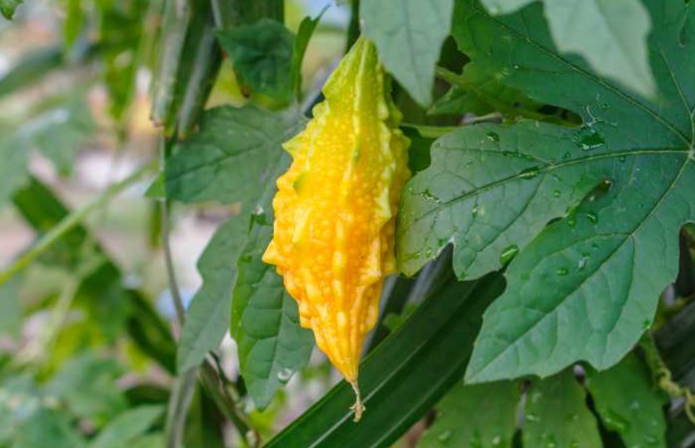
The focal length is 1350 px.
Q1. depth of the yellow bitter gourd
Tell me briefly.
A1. The estimated depth of the yellow bitter gourd from the camera is 38.6 cm.

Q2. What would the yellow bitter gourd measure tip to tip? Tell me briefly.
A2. The object referred to as the yellow bitter gourd is roughly 11.0 cm long.

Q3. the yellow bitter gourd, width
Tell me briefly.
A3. In reality, the yellow bitter gourd is 3.4 cm wide.

